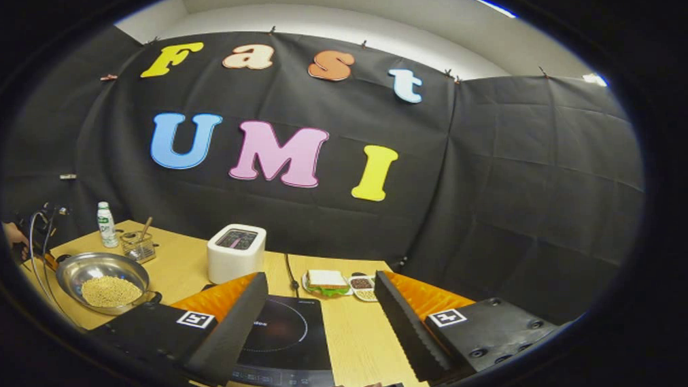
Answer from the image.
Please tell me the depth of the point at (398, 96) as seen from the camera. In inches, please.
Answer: About 34.9 in
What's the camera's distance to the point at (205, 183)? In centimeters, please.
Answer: About 74.7 cm
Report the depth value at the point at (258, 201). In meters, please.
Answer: About 0.817 m
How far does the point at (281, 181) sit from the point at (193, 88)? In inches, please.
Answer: About 28.5 in
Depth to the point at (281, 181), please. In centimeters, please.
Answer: About 82.9 cm
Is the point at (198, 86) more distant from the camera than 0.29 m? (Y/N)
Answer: Y
